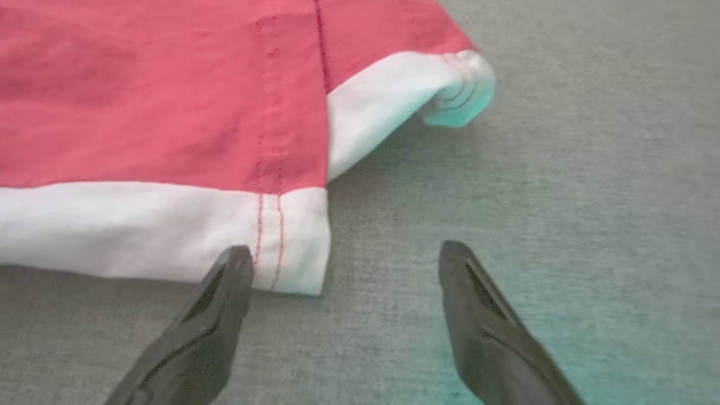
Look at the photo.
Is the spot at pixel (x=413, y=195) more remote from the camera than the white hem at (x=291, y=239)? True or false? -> True
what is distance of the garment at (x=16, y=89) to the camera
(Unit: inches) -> 5
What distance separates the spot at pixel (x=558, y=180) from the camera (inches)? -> 6
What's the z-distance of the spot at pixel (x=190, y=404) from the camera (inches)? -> 3
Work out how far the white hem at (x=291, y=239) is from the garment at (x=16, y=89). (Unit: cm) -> 9
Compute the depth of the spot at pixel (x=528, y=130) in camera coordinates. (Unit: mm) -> 157
